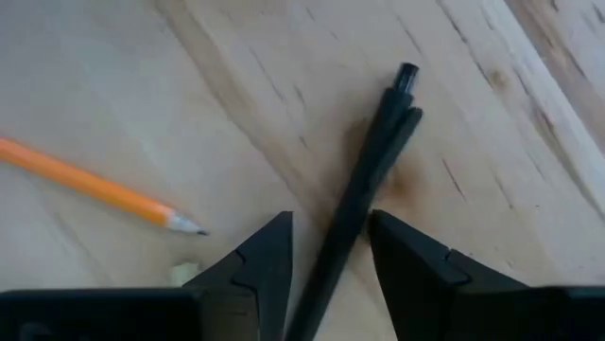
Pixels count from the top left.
1. The dark pen located at column 364, row 194 sideways from the fingers: how far? No need to be exact.
8 millimetres to the right
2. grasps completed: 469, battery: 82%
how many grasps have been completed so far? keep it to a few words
469 grasps
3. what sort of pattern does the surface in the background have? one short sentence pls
it has a wood grain pattern with darker streaks running through it.
4. Identify whether the end effector should move up or down in the wrist image to point at the dark pen located at column 364, row 194.
up
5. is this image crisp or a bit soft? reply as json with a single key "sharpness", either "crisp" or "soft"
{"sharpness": "soft"}
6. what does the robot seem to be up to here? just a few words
gripping a black pen
